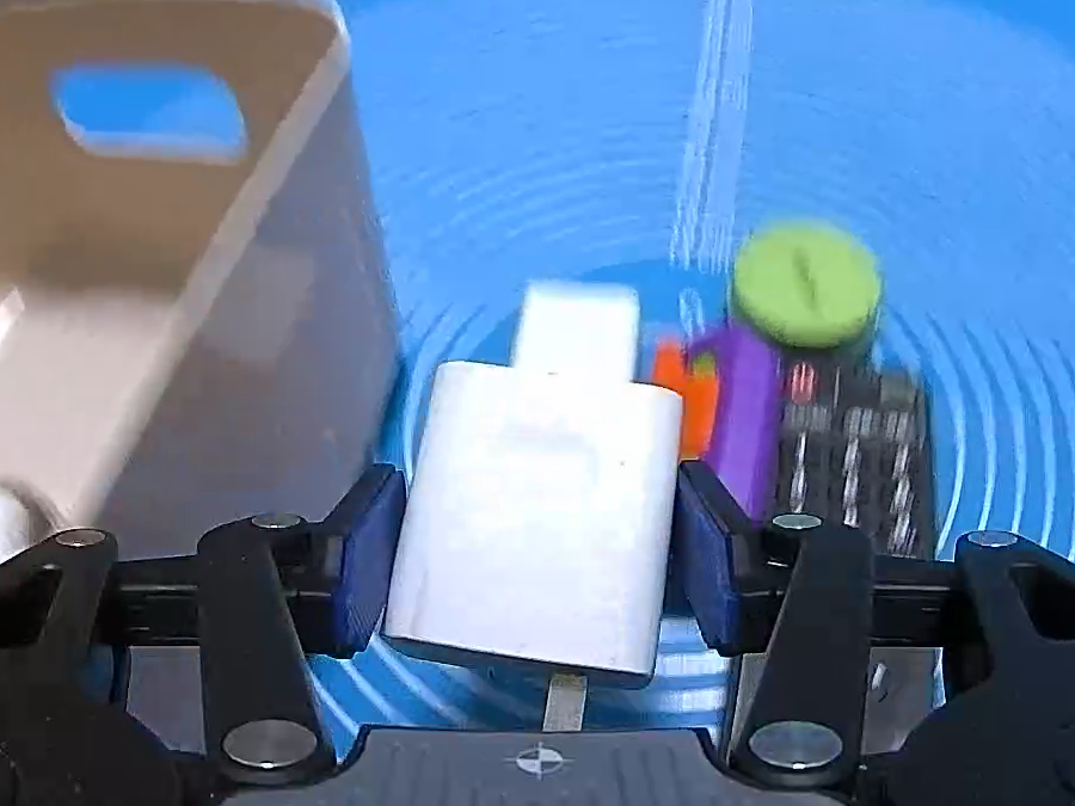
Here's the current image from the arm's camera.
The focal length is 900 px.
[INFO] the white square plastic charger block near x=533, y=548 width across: 3.8 centimetres
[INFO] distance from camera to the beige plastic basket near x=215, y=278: 15.3 centimetres
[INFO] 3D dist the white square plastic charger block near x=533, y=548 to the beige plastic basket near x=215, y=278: 7.4 centimetres
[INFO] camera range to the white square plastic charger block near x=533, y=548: 12.4 centimetres
